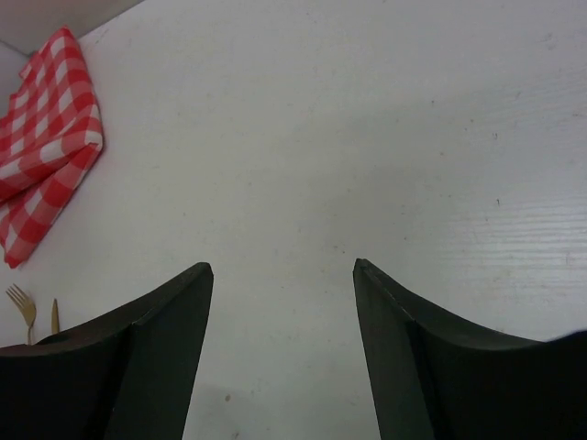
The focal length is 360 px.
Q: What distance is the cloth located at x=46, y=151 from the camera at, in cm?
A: 45.5 centimetres.
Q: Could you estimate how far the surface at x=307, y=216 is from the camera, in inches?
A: 11.2 inches.
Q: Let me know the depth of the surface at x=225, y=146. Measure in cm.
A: 35.1 centimetres.
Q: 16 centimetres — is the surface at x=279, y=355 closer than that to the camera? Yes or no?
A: No.
